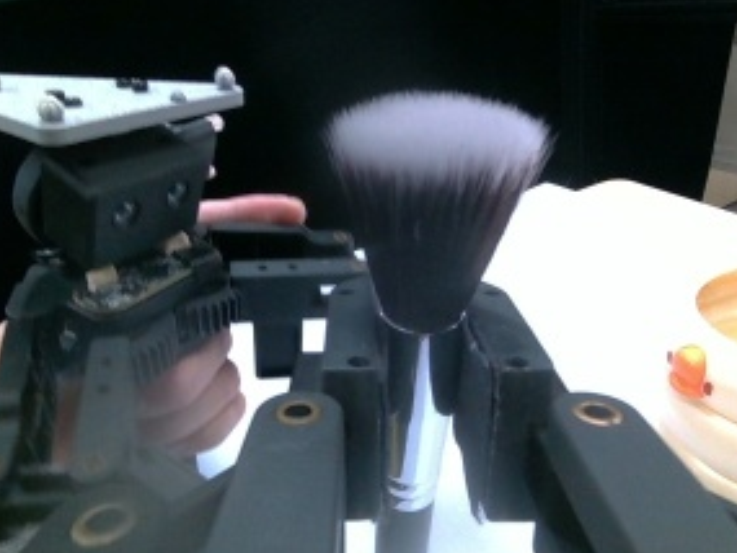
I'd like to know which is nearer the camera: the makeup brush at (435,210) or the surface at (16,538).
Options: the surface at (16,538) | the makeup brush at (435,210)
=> the makeup brush at (435,210)
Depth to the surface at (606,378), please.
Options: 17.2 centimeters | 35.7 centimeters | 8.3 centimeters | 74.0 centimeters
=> 35.7 centimeters
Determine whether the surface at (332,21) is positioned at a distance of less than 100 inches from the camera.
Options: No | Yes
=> Yes
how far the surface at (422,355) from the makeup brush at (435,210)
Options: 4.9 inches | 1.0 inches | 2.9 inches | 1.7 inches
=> 1.0 inches
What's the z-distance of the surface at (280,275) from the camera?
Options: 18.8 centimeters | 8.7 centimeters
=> 18.8 centimeters
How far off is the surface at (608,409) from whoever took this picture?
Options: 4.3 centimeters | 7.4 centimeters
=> 7.4 centimeters
